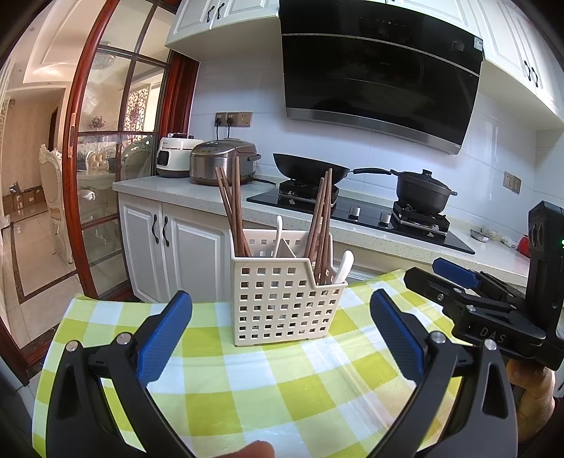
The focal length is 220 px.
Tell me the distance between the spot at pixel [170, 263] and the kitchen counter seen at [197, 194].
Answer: The distance from the spot at pixel [170, 263] to the kitchen counter seen at [197, 194] is 13.9 inches.
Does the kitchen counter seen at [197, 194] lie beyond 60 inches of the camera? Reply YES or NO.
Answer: NO
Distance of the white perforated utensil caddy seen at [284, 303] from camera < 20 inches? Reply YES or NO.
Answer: YES
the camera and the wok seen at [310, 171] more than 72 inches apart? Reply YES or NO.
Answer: NO
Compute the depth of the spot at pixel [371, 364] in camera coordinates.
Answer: Relative to the camera, the spot at pixel [371, 364] sits at a depth of 10.1 inches.
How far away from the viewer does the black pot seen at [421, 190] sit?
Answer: The range from the camera to the black pot seen at [421, 190] is 25.3 inches.
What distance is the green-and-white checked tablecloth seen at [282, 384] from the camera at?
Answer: From where the picture was taken, the green-and-white checked tablecloth seen at [282, 384] is about 8.7 inches away.
